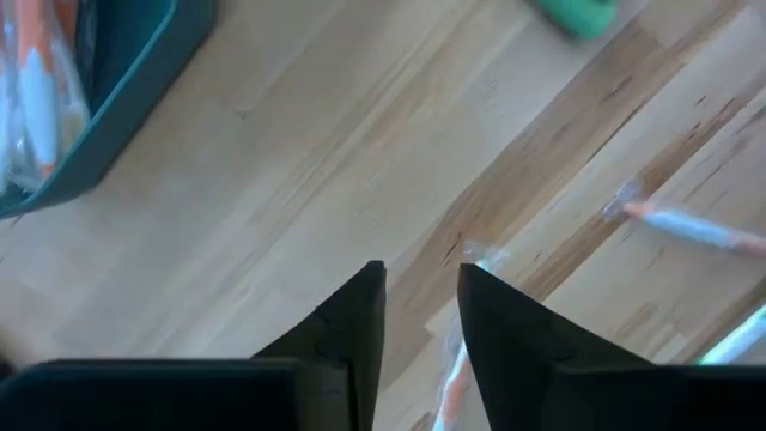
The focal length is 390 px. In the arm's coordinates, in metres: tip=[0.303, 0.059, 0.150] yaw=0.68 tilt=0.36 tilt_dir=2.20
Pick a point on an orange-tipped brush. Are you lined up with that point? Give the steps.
Orange-tipped brush: at (687, 228)
Where the gripper would land: (398, 251)
Error right in the picture ≈ 0.180 m
Error up in the picture ≈ 0.014 m
Picture right, in the arm's axes = (cos(yaw), sin(yaw)) = (cos(0.68), sin(0.68)) = (0.778, 0.629)
Picture up, in the arm's axes = (-sin(yaw), cos(yaw)) = (-0.629, 0.778)
Move = error right * picture right + error up * picture up = 0.180 * (0.778, 0.629) + 0.014 * (-0.629, 0.778) = (0.131, 0.124) m
Goal = tip + move = (0.303, 0.059) + (0.131, 0.124) = (0.434, 0.183) m
Distance to move = sqrt(0.131^2 + 0.124^2) = 0.180 m
Lined up (within 0.02 m)? 0.180 >= 0.02, so no
